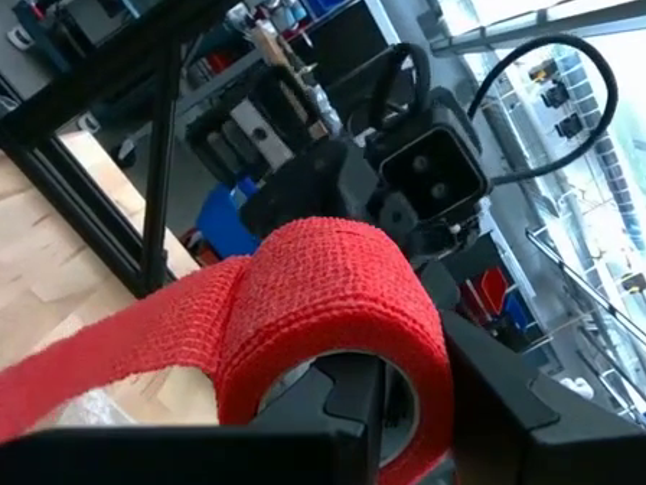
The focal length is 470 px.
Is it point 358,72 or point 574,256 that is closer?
point 358,72

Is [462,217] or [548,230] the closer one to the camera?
[462,217]

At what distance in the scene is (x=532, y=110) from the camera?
4316 millimetres

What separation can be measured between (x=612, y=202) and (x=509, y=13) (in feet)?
6.967

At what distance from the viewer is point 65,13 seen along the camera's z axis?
2.281 metres

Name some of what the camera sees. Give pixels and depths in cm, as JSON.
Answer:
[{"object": "red bandage roll", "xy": [335, 311], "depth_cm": 8.0}]

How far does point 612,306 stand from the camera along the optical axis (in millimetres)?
4508

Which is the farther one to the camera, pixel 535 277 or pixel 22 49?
pixel 535 277

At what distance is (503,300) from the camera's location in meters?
4.761

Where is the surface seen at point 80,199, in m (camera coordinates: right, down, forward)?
(-0.295, -0.052, 0.596)

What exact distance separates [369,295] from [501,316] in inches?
193.98

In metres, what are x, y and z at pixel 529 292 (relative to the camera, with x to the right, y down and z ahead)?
(2.261, 0.544, 4.879)

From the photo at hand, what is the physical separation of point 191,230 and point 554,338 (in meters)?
4.139

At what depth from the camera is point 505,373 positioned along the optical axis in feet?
0.229

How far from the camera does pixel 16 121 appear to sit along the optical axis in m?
0.545

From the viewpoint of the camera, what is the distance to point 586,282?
464.0 centimetres

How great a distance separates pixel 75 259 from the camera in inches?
22.04
